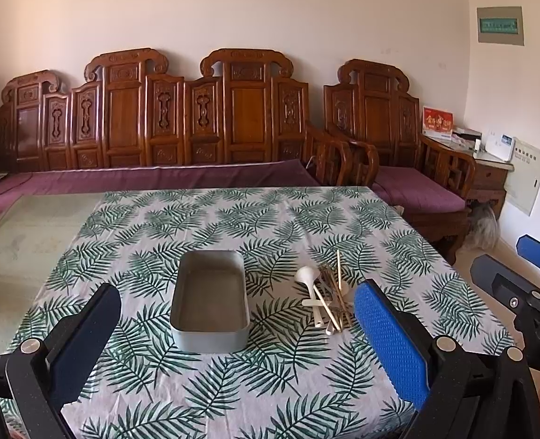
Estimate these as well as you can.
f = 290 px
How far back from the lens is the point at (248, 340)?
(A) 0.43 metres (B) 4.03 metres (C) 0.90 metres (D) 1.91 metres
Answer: (A)
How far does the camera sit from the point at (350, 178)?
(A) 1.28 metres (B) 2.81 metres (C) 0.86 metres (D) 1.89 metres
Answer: (A)
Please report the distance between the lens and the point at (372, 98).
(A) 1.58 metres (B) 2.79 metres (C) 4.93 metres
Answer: (A)
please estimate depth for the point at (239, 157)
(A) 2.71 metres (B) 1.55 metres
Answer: (B)
